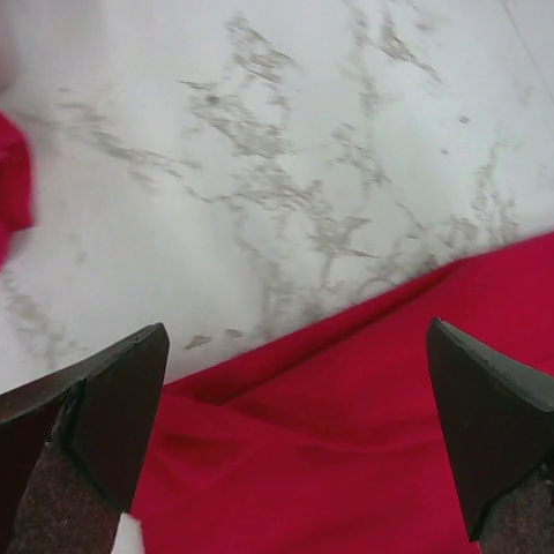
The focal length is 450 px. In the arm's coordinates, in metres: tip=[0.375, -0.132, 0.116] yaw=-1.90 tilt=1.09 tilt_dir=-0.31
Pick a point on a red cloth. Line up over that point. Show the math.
Red cloth: pixel (386, 404)
Spot straight below the gripper: (302, 350)
Gap right in the image ≈ 0.044 m
Gap up in the image ≈ -0.028 m
Image right, in the arm's axes = (cos(yaw), sin(yaw)) = (cos(-1.90), sin(-1.90)) = (-0.323, -0.946)
Image up, in the arm's axes = (-sin(yaw), cos(yaw)) = (0.946, -0.323)
Move = gap right * image right + gap up * image up = 0.044 * (-0.323, -0.946) + (-0.028) * (0.946, -0.323) = (-0.041, -0.033) m
Target = tip + move = (0.375, -0.132) + (-0.041, -0.033) = (0.334, -0.165) m
Length of the move = sqrt((-0.041)^2 + (-0.033)^2) = 0.053 m
Already lined up (within 0.02 m)? 0.053 >= 0.02, so no
